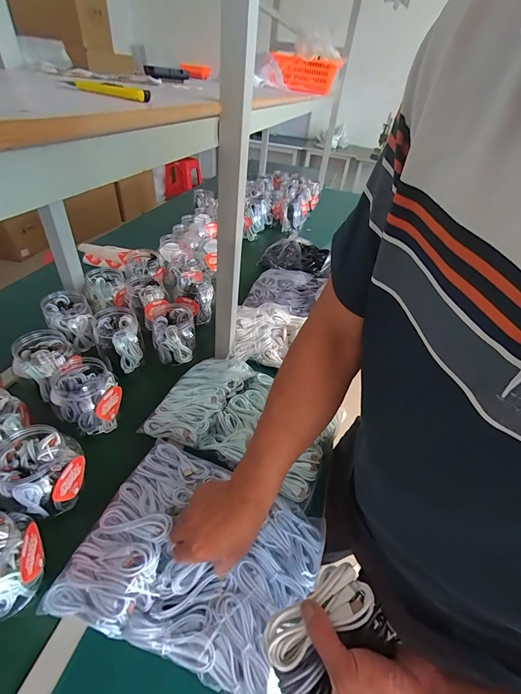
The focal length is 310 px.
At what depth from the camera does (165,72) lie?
31.35 inches

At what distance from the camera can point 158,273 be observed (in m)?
0.954

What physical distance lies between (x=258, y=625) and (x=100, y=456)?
1.381 ft

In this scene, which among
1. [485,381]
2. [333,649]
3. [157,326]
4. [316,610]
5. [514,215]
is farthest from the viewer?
[157,326]

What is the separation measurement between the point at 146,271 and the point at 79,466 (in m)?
0.591

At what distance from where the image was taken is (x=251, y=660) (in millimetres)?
388

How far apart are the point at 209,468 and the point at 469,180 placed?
535 mm

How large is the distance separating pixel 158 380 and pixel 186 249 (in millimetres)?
508

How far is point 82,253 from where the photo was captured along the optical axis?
114.1 centimetres

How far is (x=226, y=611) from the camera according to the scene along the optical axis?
425 mm

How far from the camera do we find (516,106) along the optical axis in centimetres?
16.3

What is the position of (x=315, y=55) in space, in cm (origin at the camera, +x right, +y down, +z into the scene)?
(22.8, -120.0, 128.7)

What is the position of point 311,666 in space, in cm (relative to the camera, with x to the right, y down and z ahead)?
(4.8, 30.0, 29.3)

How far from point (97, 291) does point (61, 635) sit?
69.4 centimetres

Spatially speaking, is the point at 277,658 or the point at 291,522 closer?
the point at 277,658

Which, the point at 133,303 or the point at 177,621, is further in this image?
the point at 133,303

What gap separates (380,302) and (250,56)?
0.424 meters

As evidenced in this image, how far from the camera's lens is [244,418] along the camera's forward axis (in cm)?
65.7

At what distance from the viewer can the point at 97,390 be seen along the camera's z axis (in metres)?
0.577

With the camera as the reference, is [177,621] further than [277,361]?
No

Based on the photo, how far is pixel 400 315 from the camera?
0.867 feet

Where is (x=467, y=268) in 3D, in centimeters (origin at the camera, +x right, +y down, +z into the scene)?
(13.3, -5.1, 20.2)

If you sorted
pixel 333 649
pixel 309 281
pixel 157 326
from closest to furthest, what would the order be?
pixel 333 649 < pixel 157 326 < pixel 309 281
